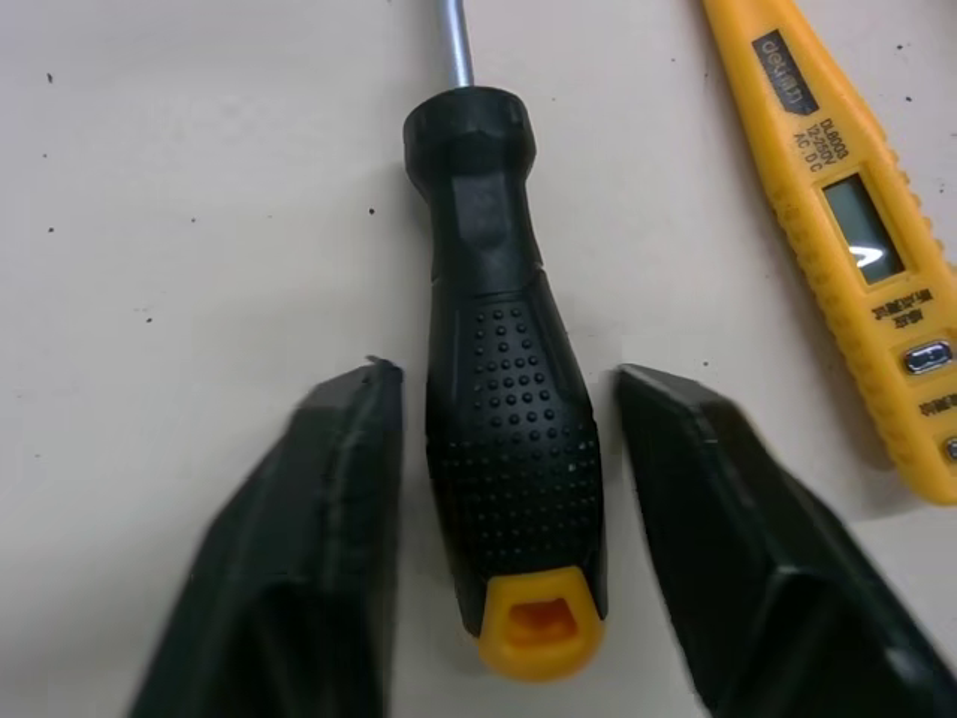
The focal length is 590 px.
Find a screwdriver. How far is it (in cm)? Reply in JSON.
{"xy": [510, 425], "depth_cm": 8.9}
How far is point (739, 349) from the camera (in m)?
0.105
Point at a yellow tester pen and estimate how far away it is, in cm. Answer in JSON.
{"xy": [865, 247], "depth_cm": 9.7}
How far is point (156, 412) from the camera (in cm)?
10.1
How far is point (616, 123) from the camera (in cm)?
11.2
